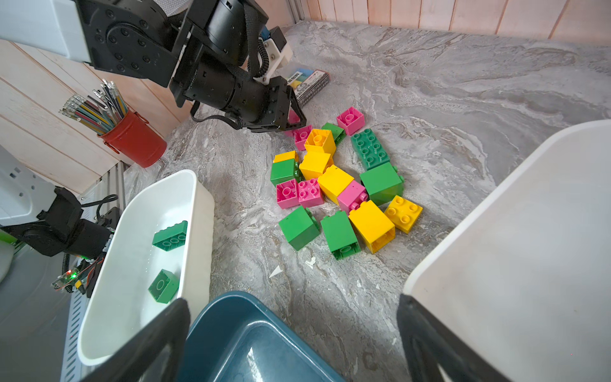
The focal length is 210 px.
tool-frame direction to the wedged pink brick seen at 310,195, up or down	Down
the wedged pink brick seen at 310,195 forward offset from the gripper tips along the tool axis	19.9 cm
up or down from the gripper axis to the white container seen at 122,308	Down
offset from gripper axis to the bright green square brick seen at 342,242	Right: 5.9 cm / down: 6.9 cm
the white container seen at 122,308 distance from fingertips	35.5 cm
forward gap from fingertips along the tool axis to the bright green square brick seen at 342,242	12.1 cm
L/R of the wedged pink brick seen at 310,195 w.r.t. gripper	Right
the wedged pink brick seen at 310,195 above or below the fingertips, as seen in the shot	Above
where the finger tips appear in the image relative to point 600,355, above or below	Above
